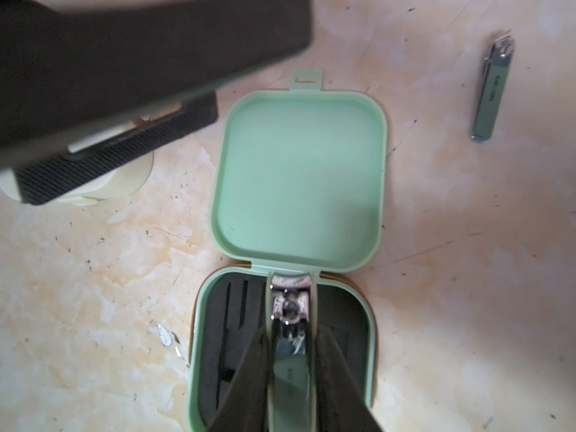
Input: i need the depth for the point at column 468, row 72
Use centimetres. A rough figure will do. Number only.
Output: 16
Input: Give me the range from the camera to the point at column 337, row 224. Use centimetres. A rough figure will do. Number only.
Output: 16
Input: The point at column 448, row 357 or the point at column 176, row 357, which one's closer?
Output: point at column 448, row 357
